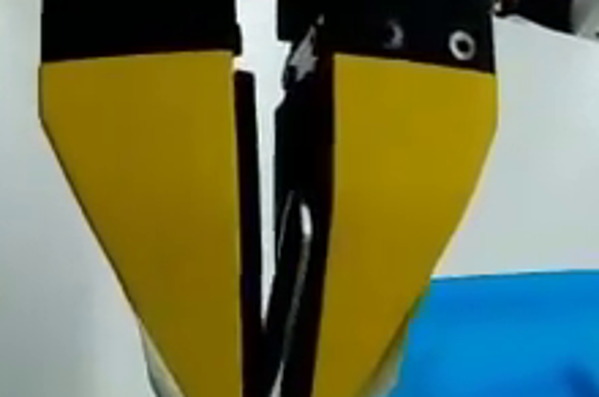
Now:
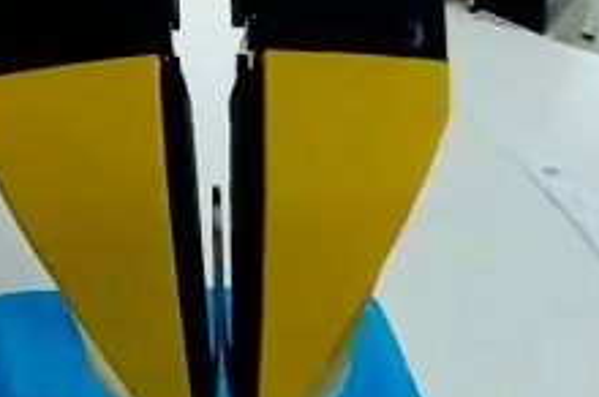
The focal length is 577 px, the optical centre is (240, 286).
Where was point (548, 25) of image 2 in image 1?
[576, 27]
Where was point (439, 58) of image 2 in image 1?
moved
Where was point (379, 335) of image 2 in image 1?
out of view
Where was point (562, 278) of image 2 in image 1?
out of view
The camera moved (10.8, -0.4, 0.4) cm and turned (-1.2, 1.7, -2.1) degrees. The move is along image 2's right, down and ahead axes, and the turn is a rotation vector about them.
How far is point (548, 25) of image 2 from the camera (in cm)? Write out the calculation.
In image 1: (576, 27)
Lens distortion: too large to triangulate
Estimated depth ≈ 180.5 cm
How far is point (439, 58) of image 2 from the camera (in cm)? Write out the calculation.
In image 1: it moved, so can't triangulate
Estimated depth ≈ 5.7 cm
